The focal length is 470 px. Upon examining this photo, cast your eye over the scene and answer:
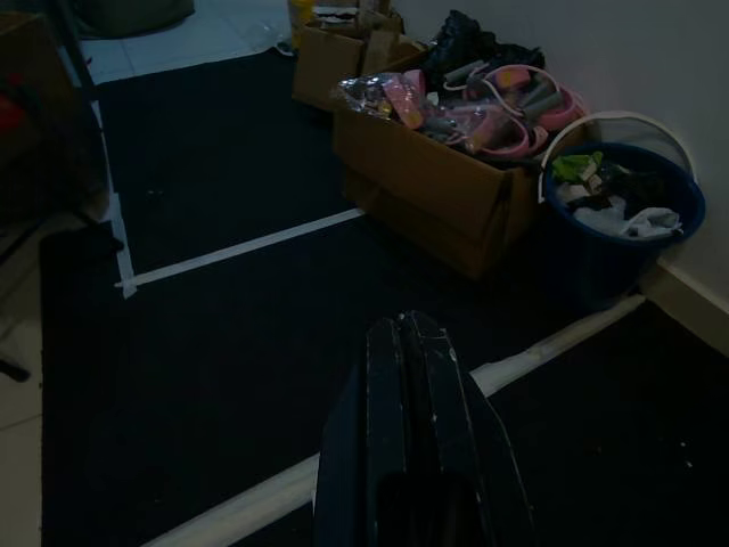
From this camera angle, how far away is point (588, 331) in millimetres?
1027

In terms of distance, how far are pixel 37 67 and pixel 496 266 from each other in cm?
104.1

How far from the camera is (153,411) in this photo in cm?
91.6

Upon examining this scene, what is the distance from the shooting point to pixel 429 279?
114.2cm

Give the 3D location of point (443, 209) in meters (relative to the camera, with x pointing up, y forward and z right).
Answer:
(0.142, 1.057, 0.172)

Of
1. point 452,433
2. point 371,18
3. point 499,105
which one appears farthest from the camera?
point 371,18

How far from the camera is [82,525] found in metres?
0.79

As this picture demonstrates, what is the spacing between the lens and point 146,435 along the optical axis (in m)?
0.89

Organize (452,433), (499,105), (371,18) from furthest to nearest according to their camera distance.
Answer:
(371,18) > (499,105) > (452,433)

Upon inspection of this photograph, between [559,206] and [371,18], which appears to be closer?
[559,206]

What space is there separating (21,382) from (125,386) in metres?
0.24

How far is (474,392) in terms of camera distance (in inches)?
3.17

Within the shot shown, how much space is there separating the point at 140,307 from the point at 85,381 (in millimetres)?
200

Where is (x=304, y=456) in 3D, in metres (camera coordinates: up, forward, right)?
(-0.336, 0.848, -0.114)

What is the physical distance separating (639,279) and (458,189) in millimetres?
437

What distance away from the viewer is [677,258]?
102.8cm

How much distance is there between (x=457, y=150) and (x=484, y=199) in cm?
11.6

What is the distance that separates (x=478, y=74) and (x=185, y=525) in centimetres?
108.8

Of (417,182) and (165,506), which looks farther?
(417,182)

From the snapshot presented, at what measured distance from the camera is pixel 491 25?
126.1 cm

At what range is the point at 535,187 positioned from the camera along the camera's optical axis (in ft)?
3.18

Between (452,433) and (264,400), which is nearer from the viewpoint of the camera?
(452,433)

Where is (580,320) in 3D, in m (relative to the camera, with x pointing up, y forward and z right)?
(-0.110, 1.046, 0.478)
